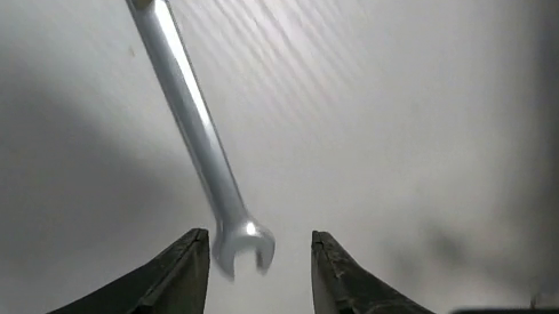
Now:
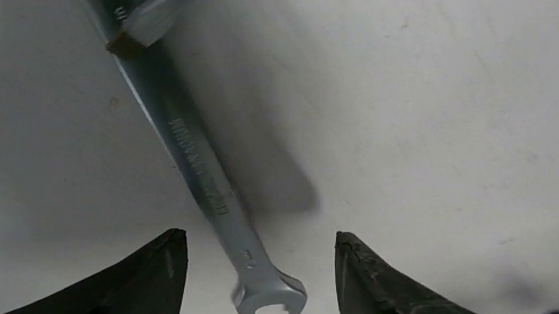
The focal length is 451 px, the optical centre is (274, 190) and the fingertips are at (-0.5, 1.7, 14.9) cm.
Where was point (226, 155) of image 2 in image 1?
[207, 100]
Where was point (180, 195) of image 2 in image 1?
[172, 134]
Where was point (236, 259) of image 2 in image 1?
[216, 202]
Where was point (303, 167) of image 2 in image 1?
[258, 110]
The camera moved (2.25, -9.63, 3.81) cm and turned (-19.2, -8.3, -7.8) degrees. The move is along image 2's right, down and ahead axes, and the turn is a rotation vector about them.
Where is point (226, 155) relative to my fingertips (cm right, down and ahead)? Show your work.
In image 1: (207, 100)
Lens distortion: small
With the camera's turn undone = (207, 100) rotated by (19.2, 8.3, 7.8) degrees = (294, -79)
Shift in y = -79 - 155 = -234 px
Pixels from centre = -79 - 190 = -269 px
Depth = (focal length * move down - pixels from centre * move ahead) / shift = (451 * (-9.63) - (-269) * 3.81) / (-234) = (-4343.13 - (-1024.89)) / (-234) = -3318.24 / (-234) = 14.2 cm
Right of the camera = (x - centre x) * depth / focal length = (226 - 274) * 14.2 / 451 = -1.5 cm
Down from the camera = (y - centre y) * depth / focal length = (155 - 190) * 14.2 / 451 = -1.1 cm
From the fingertips = (right, down, depth) - fingertips = (-1.5, -1.1, 14.2) - (-0.5, 1.7, 14.9) = (-1.0, -2.8, -0.7) cm
Is that point where the fingertips would close? no
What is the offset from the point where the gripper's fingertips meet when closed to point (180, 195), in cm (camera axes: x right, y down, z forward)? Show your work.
In image 1: (172, 134)
Lens distortion: small
With the camera's turn undone = (172, 134) rotated by (19.2, 8.3, 7.8) degrees = (252, -40)
Shift in y = -40 - 195 = -235 px
Pixels from centre = -40 - 190 = -230 px
Depth = (focal length * move down - pixels from centre * move ahead) / shift = (451 * (-9.63) - (-230) * 3.81) / (-235) = (-4343.13 - (-876.3)) / (-235) = -3466.83 / (-235) = 14.8 cm
Right of the camera = (x - centre x) * depth / focal length = (180 - 274) * 14.8 / 451 = -3.1 cm
Down from the camera = (y - centre y) * depth / focal length = (195 - 190) * 14.8 / 451 = 0.2 cm
From the fingertips = (right, down, depth) - fingertips = (-3.1, 0.2, 14.8) - (-0.5, 1.7, 14.9) = (-2.6, -1.5, -0.1) cm
Is that point where the fingertips would close? maybe
